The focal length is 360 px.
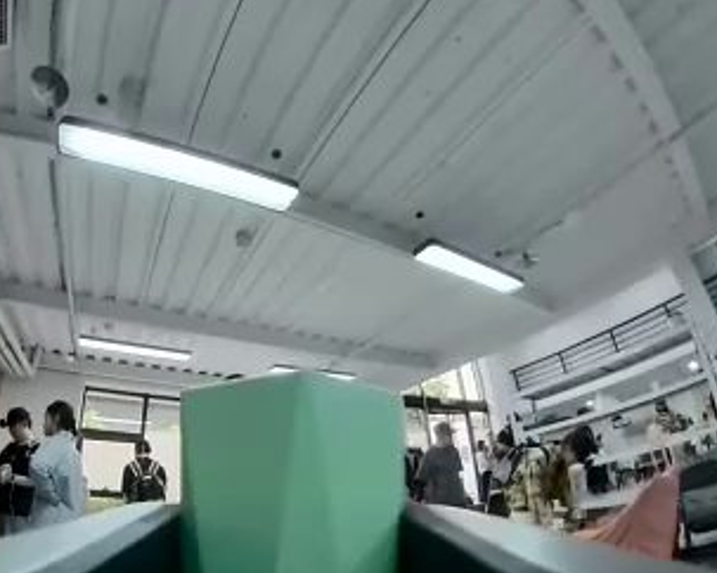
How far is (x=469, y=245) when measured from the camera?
10.258 ft

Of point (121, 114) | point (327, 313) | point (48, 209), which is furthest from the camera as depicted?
point (327, 313)

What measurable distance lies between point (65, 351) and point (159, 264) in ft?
9.052

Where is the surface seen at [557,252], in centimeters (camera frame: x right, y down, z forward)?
(191.2, -35.2, 334.8)

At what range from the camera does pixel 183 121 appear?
5.794 feet

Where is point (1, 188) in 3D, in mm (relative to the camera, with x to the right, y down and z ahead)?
(-2423, -785, 1712)

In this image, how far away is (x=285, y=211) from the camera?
217.3cm

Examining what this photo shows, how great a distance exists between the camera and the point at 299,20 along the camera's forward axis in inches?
58.03

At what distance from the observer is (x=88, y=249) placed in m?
2.392

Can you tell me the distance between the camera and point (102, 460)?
364.4 centimetres

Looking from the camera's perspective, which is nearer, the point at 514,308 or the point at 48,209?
the point at 48,209

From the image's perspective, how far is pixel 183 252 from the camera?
2665 millimetres

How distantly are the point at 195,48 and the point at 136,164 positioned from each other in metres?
0.638

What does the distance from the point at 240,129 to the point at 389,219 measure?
127.5 cm

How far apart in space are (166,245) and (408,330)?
3.012 metres

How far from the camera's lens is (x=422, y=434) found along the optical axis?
225.07 inches

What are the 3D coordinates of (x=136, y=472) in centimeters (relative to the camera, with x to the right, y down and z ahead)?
(-225.0, 191.3, 289.6)

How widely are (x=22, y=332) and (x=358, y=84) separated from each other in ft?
15.232

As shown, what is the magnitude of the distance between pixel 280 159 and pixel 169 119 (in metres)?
0.698

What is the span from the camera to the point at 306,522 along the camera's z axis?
0.073 m

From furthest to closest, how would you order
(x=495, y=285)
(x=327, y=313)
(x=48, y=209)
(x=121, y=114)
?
(x=327, y=313) > (x=495, y=285) > (x=48, y=209) > (x=121, y=114)

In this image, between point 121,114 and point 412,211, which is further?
point 412,211

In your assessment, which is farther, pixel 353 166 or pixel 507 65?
pixel 353 166
